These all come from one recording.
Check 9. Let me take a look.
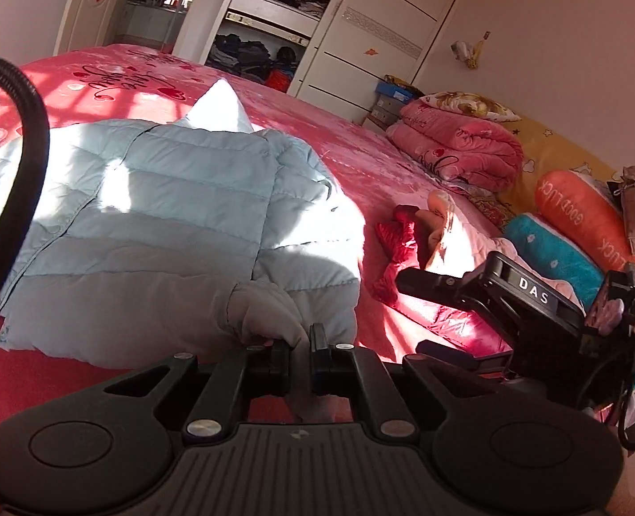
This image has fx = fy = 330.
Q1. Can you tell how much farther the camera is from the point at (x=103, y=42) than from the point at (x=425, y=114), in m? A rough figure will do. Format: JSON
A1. {"answer_m": 0.6}

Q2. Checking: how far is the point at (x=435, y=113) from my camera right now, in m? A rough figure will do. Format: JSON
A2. {"answer_m": 1.3}

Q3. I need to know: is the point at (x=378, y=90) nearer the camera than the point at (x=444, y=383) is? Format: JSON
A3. {"answer": false}

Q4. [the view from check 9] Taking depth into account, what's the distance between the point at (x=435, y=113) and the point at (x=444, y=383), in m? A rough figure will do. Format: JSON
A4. {"answer_m": 1.5}

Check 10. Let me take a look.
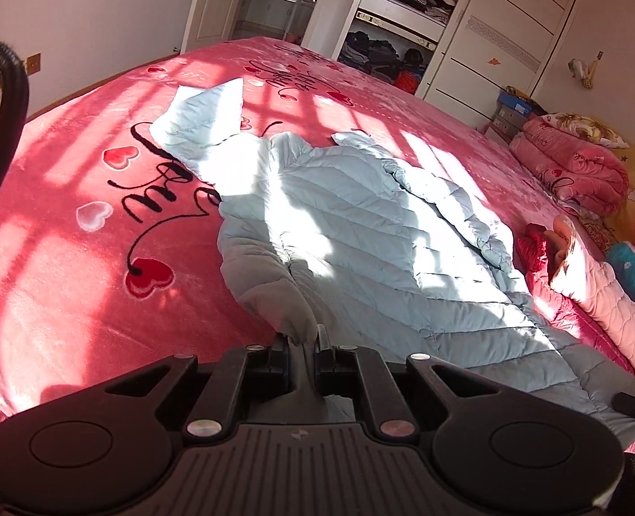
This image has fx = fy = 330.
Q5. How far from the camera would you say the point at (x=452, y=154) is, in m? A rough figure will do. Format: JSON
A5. {"answer_m": 0.8}

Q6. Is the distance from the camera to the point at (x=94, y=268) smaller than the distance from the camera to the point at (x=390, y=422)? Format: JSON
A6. {"answer": false}

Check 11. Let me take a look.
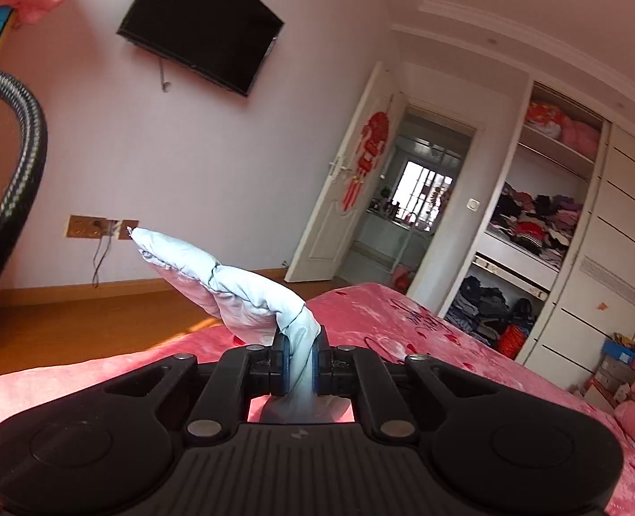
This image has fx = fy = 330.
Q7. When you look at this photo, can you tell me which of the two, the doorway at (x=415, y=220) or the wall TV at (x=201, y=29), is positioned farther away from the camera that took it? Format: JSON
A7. {"answer": "doorway"}

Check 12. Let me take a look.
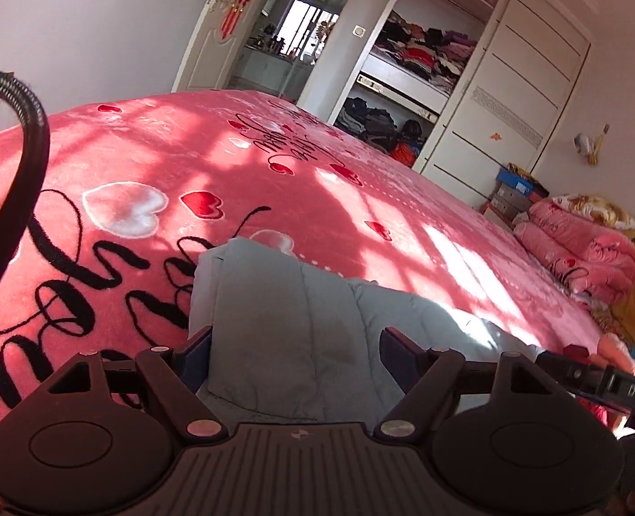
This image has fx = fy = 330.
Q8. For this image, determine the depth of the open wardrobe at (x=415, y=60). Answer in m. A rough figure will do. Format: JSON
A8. {"answer_m": 2.0}

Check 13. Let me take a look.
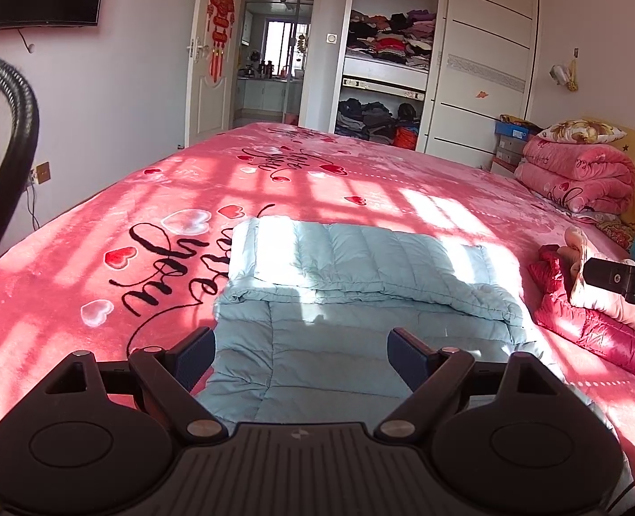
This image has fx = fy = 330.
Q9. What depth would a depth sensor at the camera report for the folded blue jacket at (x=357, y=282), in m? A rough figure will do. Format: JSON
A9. {"answer_m": 0.3}

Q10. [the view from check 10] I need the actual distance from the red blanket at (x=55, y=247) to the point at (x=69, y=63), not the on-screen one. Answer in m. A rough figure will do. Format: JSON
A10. {"answer_m": 1.5}

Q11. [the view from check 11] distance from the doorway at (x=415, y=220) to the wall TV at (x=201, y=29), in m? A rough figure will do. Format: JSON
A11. {"answer_m": 2.8}

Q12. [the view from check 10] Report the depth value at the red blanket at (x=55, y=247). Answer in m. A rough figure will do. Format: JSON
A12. {"answer_m": 0.2}

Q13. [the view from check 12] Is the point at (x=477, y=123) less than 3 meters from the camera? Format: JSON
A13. {"answer": true}

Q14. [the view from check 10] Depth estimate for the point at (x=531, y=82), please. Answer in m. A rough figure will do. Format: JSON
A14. {"answer_m": 2.0}

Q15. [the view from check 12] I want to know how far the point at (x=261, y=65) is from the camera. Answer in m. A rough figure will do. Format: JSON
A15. {"answer_m": 3.7}

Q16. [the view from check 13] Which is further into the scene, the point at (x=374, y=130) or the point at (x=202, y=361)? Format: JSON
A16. {"answer": "point at (x=374, y=130)"}

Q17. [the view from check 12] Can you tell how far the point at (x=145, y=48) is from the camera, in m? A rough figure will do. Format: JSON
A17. {"answer_m": 1.4}

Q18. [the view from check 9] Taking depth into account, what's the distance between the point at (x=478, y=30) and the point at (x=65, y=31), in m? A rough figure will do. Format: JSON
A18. {"answer_m": 2.9}

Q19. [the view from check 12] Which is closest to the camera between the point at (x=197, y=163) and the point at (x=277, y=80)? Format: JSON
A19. {"answer": "point at (x=197, y=163)"}

